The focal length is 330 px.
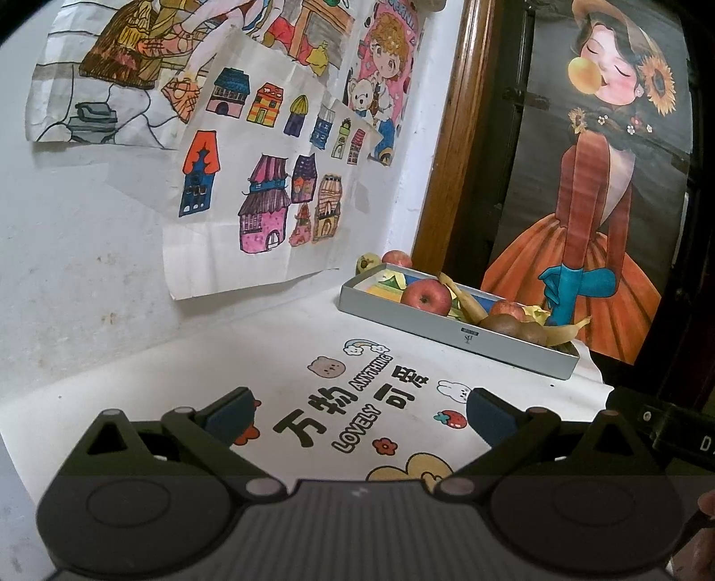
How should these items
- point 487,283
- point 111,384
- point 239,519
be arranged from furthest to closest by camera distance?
1. point 487,283
2. point 111,384
3. point 239,519

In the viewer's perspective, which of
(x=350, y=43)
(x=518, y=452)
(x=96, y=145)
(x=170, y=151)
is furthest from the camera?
(x=350, y=43)

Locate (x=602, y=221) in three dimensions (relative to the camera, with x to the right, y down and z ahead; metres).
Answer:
(0.700, -0.253, 0.744)

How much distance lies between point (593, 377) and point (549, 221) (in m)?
0.553

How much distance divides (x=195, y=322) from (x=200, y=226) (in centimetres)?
9.8

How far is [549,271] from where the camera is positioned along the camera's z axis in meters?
0.843

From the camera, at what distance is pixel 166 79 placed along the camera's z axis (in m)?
0.180

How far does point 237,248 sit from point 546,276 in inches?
33.48

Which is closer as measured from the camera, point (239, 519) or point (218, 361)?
point (239, 519)

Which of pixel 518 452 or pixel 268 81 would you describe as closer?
pixel 518 452

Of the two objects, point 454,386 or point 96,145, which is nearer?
point 96,145

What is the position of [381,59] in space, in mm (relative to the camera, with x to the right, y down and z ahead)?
(38, -429, 450)

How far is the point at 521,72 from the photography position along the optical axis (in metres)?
0.710

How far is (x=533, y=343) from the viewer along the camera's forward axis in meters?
0.434

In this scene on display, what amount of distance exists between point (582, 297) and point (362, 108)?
2.622 feet

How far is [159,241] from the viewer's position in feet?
0.796

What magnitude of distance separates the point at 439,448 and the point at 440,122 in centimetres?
70.4

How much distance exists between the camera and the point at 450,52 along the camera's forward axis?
1.979ft

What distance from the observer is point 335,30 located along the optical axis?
1.051ft

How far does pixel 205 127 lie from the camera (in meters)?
0.239

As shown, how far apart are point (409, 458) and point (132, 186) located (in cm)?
29.4

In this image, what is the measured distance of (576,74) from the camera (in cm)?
64.3

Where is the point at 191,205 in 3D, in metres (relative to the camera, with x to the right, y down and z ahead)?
(-0.152, -0.094, 0.262)
